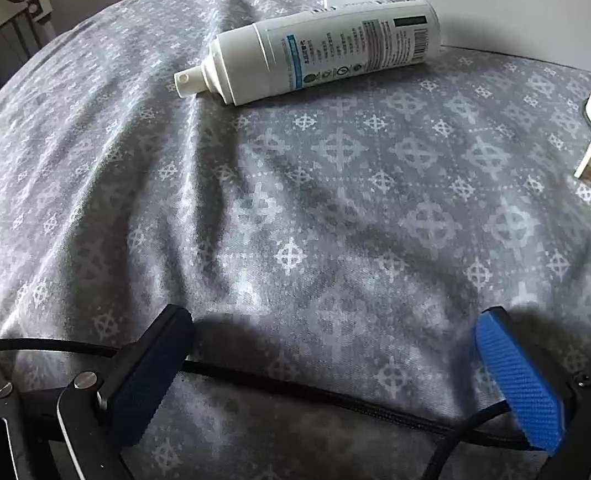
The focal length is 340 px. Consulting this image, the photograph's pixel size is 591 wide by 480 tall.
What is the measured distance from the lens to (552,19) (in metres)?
0.136

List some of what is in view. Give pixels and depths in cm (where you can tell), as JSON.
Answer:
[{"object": "white spray bottle", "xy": [319, 51], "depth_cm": 15.2}, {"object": "grey patterned cloth", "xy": [336, 202], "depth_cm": 14.1}, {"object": "black cable", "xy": [336, 401]}]

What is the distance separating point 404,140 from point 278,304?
99 millimetres

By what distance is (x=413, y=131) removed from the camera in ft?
0.515

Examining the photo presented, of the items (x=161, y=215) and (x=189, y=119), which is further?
(x=189, y=119)

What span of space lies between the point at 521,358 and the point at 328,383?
0.059 metres

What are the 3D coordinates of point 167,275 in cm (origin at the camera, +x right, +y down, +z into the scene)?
(-5.2, 1.5, 13.2)

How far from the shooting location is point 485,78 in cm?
16.8

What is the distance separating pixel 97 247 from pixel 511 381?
0.564 ft

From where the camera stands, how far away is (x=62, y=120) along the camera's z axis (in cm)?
22.3

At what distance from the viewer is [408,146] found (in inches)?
6.02

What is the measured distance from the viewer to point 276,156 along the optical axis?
0.526 feet

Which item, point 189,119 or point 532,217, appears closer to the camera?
point 532,217

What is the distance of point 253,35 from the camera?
0.152m

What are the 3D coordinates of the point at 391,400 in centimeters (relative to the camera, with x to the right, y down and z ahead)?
(2.9, 5.2, 9.7)

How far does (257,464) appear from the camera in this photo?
0.092m

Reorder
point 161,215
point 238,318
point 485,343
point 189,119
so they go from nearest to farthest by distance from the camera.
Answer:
point 485,343 → point 238,318 → point 161,215 → point 189,119

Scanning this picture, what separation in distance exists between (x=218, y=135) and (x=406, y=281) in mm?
119
